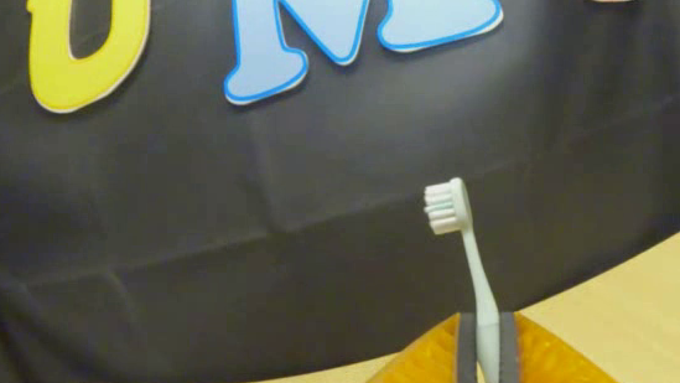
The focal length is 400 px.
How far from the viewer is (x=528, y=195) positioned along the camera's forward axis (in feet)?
1.538

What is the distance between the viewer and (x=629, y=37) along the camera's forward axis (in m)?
0.410

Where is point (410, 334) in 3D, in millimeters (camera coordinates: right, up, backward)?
(82, -221, -504)

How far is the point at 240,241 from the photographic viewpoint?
0.508m

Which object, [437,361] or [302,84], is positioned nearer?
[437,361]

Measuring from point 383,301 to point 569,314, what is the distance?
0.237 metres

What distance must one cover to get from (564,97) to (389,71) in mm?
234

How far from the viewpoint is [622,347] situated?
0.309m

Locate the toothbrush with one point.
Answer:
[487, 316]

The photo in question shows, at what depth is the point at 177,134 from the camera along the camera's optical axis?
20.13 inches

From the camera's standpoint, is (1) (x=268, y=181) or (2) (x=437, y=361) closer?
(2) (x=437, y=361)

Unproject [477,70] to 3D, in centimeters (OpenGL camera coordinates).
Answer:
(16.8, 17.6, -45.6)

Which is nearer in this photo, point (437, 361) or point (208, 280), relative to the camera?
point (437, 361)

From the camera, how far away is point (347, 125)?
491 millimetres

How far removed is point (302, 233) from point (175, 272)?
0.201 m

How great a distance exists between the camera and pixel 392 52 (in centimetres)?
47.6

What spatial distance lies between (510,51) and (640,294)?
0.390 meters

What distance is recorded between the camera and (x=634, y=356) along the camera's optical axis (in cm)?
28.8
